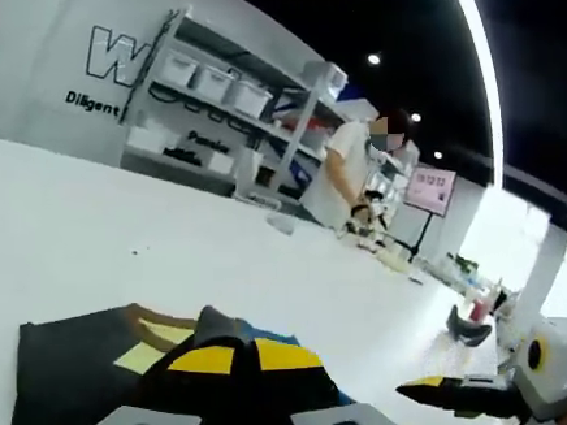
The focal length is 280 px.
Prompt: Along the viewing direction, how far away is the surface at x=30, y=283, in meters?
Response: Close to 0.193 meters.

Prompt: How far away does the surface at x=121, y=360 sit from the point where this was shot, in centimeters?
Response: It's about 18.5 centimeters away.

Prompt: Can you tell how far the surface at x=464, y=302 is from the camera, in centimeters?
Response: 132.6 centimeters or so.

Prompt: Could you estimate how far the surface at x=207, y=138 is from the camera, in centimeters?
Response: Somewhere near 274.9 centimeters.

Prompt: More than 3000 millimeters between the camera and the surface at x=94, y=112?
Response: no

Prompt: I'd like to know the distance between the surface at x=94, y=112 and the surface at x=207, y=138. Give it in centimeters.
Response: Just about 120.6 centimeters.

